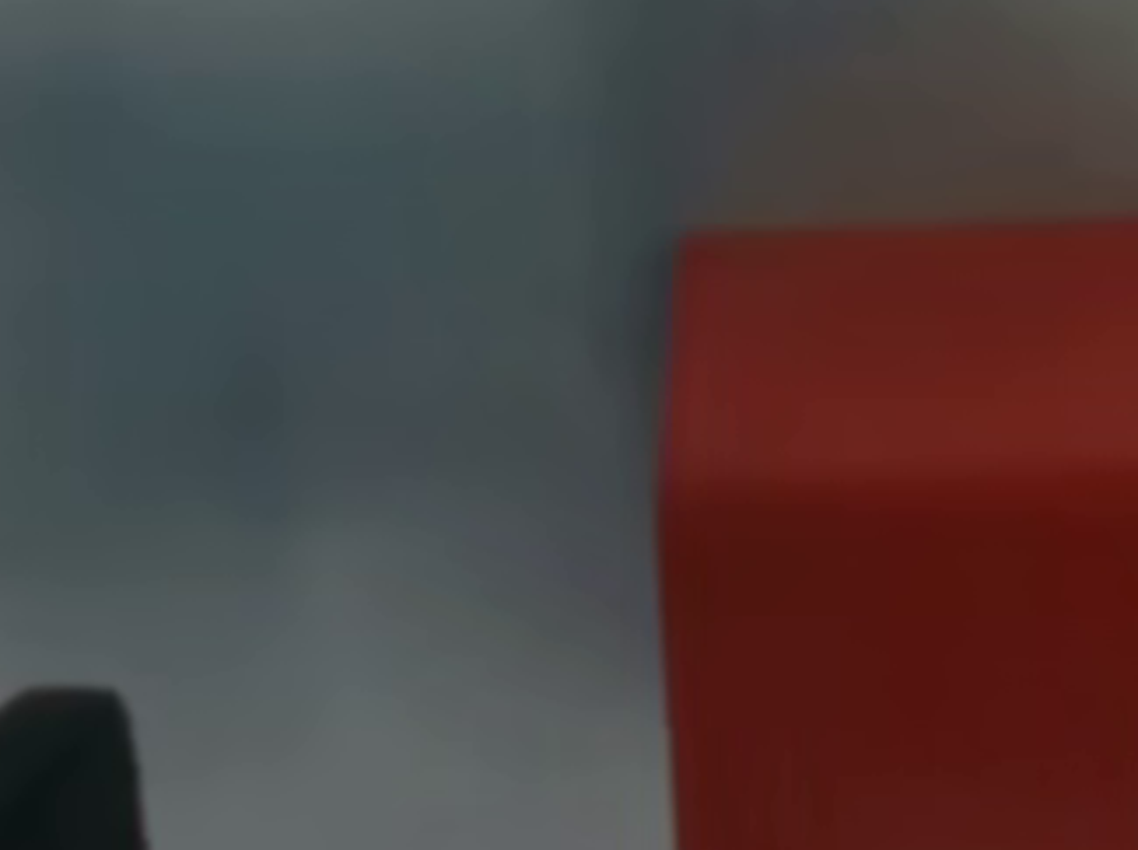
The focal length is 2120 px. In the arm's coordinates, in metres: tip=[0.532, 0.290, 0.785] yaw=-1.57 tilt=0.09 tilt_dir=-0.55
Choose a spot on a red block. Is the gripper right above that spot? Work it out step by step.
Red block: pixel (1038, 613)
Going straight down, the gripper lands at: (918, 754)
Error right in the image ~ 0.006 m
Error up in the image ~ 0.011 m
Image right, in the arm's axes = (cos(yaw), sin(yaw)) = (cos(-1.57), sin(-1.57)) = (0.001, -1.000)
Image up, in the arm's axes = (-sin(yaw), cos(yaw)) = (1.000, 0.001)
Move = error right * image right + error up * image up = 0.006 * (0.001, -1.000) + 0.011 * (1.000, 0.001) = (0.011, -0.006) m
Goal = tip + move = (0.532, 0.290) + (0.011, -0.006) = (0.543, 0.284) m
Length of the move = sqrt(0.011**2 + (-0.006)**2) = 0.013 m
Lined up (within 0.02 m)? 0.013 < 0.02, so yes
